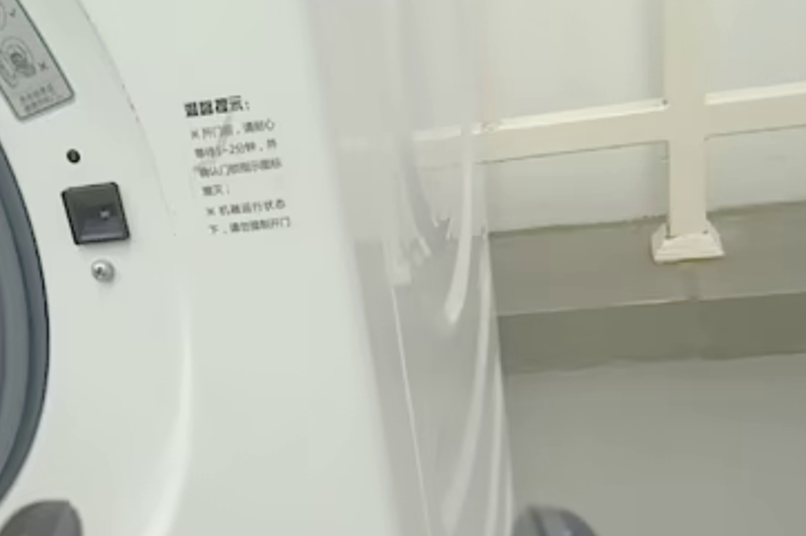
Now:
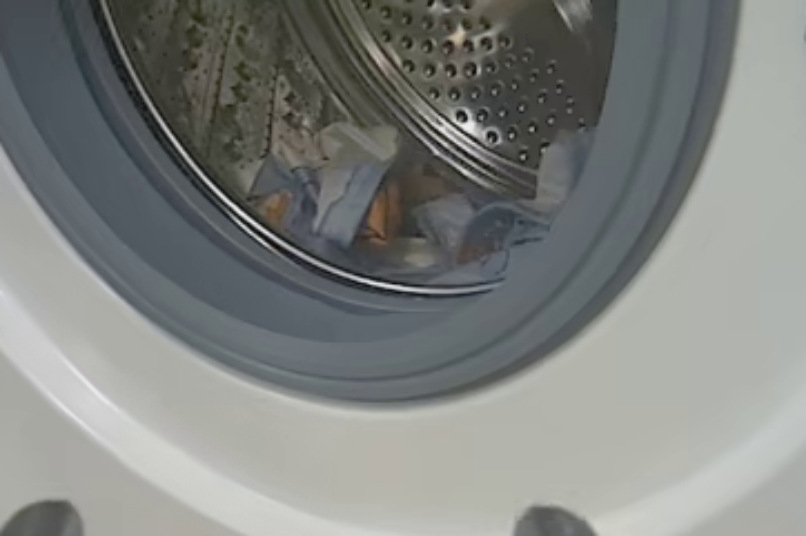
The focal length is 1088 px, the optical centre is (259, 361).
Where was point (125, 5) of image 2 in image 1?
out of view
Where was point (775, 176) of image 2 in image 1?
[93, 338]
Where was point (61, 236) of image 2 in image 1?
out of view
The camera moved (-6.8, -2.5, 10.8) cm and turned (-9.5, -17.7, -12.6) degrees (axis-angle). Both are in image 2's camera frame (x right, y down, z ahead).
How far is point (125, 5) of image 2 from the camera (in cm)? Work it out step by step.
In image 1: out of view, so can't triangulate
Depth ≈ 54.1 cm
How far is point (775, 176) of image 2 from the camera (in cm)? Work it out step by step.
In image 1: (93, 338)
Lens distortion: small
Without the rotation = (93, 338) rotated by (9.5, 17.7, 12.6) degrees = (460, 156)
Disparity in x = 460 − 775 = -315 px
Pixels from centre = 460 − 259 = 201 px
Depth = (focal length × move right − pixels from centre × move ahead) / disparity = (1088 × (-6.8) − 201 × 10.8) / (-315) = (-7398.4 − 2170.8) / (-315) = -9569.2 / (-315) = 30.4 cm
